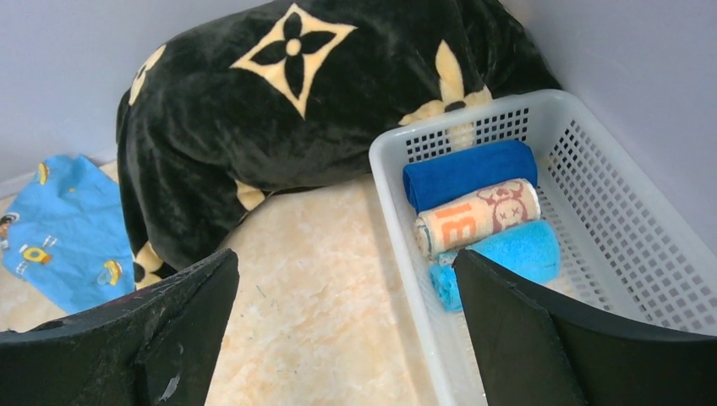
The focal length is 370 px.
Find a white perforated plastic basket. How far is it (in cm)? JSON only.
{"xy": [638, 271], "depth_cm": 37.6}
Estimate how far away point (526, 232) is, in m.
0.400
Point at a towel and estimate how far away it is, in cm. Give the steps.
Location: (441, 178)
Edge pixels: (405, 189), (534, 160)
Size in the image = √((534 - 405)² + (189 - 160)²) = 132 px
Real size ≈ 16.6 cm
Distance from the camera = focal length × real size / size in the image = 370 × 16.6 / 132 = 46.5 cm
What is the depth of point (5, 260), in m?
0.558
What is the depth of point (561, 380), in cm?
7.5
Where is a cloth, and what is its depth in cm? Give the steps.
Location: (501, 206)
Edge pixels: (417, 238), (536, 193)
Size in the image = √((536 - 417)² + (238 - 193)²) = 127 px
Real size ≈ 14.6 cm
Distance from the camera = focal length × real size / size in the image = 370 × 14.6 / 127 = 42.5 cm
